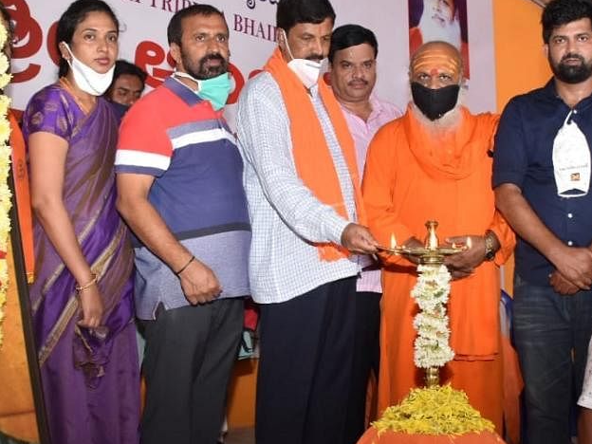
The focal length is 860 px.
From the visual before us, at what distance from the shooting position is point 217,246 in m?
3.04

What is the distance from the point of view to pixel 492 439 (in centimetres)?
228

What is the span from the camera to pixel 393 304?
3355 mm

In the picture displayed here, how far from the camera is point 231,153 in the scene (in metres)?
3.13

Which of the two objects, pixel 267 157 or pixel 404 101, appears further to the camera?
pixel 404 101

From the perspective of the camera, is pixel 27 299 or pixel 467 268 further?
pixel 467 268

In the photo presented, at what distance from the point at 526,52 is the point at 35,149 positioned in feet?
21.7

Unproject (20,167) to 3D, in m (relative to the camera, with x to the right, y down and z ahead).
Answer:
(-0.92, -0.18, 2.89)

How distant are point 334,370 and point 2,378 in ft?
4.71

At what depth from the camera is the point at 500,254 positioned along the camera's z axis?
10.9 ft

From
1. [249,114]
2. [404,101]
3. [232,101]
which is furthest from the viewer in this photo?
[404,101]

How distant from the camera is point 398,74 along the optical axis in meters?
6.77

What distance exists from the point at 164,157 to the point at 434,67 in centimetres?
111

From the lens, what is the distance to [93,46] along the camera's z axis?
300cm

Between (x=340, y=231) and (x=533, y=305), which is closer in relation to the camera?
(x=340, y=231)

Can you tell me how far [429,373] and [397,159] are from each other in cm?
121

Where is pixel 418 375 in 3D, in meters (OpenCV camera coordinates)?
(0.44, 0.55, 3.09)

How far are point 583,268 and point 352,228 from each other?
0.94 metres

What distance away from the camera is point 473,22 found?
772 centimetres

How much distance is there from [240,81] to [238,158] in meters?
2.25

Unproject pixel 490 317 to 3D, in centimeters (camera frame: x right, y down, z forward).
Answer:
(73, 36, 326)

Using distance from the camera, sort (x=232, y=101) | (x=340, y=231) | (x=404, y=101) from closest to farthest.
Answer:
(x=340, y=231) → (x=232, y=101) → (x=404, y=101)

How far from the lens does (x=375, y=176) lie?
3450mm
